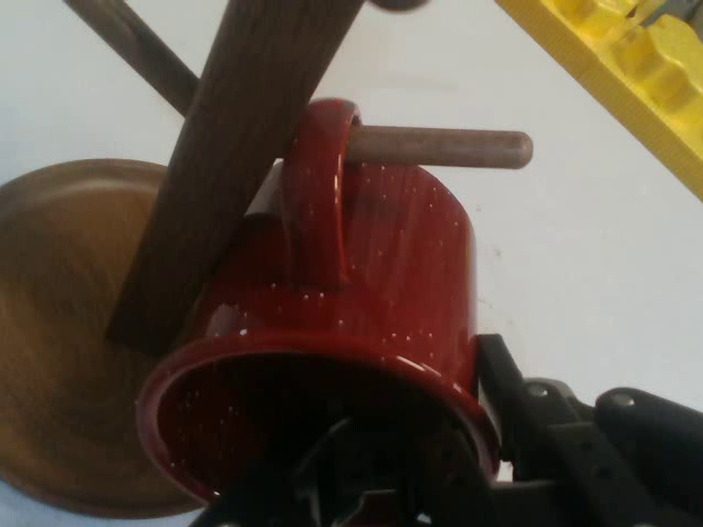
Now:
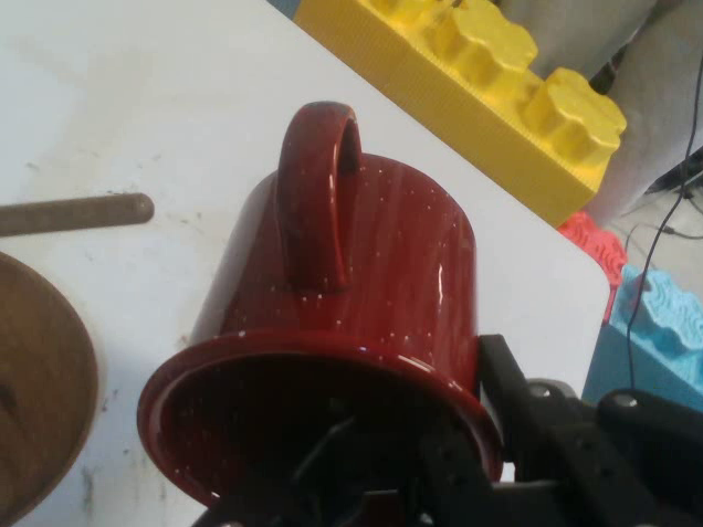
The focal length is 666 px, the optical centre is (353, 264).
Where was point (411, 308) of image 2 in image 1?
moved
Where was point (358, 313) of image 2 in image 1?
moved
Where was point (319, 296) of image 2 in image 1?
moved
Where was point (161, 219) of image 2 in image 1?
hidden
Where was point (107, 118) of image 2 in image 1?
[331, 80]
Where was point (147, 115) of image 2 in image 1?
[367, 83]
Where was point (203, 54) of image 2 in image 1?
[421, 31]
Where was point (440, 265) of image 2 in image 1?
moved
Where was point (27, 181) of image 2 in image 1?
hidden
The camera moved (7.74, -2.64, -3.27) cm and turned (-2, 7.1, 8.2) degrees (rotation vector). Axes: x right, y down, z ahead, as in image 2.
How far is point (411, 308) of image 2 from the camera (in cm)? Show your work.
In image 1: it moved, so can't triangulate
Estimated depth ≈ 15.0 cm
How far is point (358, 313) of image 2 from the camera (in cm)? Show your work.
In image 1: it moved, so can't triangulate
Estimated depth ≈ 14.3 cm
